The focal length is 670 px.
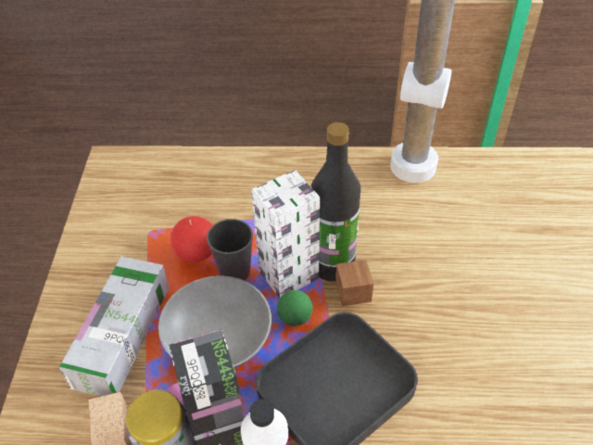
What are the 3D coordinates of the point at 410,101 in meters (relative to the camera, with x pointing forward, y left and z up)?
(1.166, -0.197, 0.210)

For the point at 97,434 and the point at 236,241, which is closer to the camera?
the point at 97,434

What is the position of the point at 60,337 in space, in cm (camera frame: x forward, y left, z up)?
(106.4, 37.6, -18.4)

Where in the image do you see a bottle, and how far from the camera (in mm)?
(264,425), 798 mm

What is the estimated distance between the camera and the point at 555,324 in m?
1.07

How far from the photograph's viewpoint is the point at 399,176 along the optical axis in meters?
1.28

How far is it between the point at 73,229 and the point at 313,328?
49.3cm

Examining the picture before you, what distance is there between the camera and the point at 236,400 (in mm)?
838

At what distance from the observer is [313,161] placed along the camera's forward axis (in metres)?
1.33

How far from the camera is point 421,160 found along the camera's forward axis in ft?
4.14

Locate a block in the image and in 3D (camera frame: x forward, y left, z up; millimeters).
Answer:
(354, 283), at (1065, -92, -96)

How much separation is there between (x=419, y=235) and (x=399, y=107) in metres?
1.14

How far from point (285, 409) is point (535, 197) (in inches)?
24.58

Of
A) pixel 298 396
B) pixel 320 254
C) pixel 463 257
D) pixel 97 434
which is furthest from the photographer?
pixel 463 257

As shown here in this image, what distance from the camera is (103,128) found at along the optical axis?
2612 millimetres

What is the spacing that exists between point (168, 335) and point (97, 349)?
0.11m

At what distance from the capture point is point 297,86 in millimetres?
2765

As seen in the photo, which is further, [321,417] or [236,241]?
[236,241]

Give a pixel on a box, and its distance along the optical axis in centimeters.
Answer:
[208, 388], 79.6 centimeters

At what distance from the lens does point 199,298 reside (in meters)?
1.09
